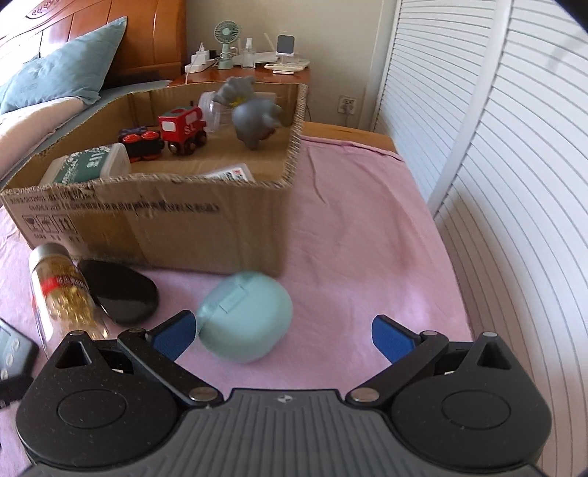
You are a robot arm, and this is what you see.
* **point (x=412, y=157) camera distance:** 73.4 cm
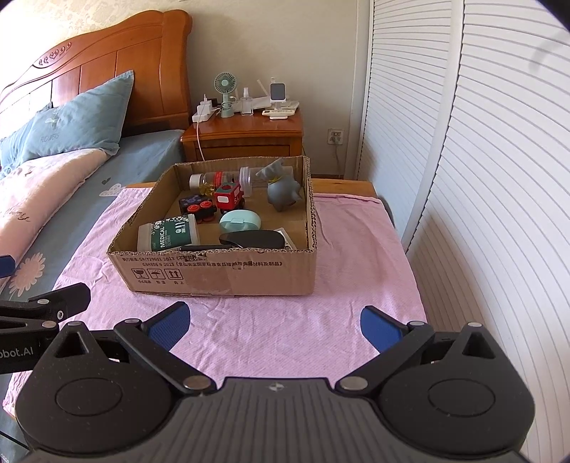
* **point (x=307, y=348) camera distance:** 26.7 cm
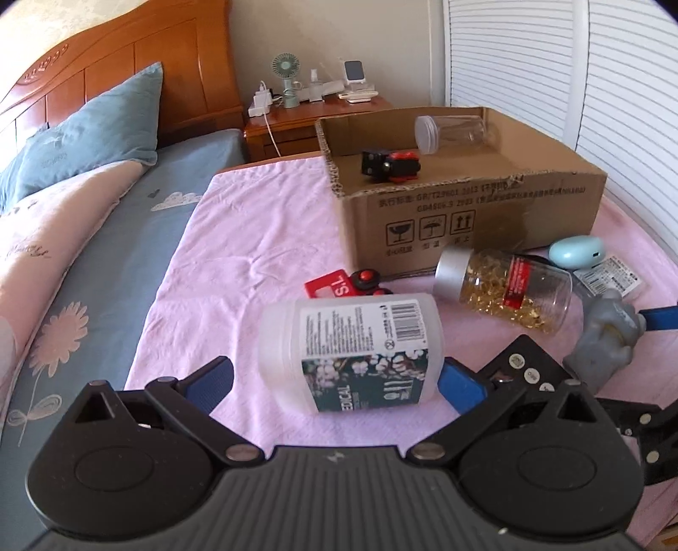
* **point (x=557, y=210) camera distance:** 20.9 cm
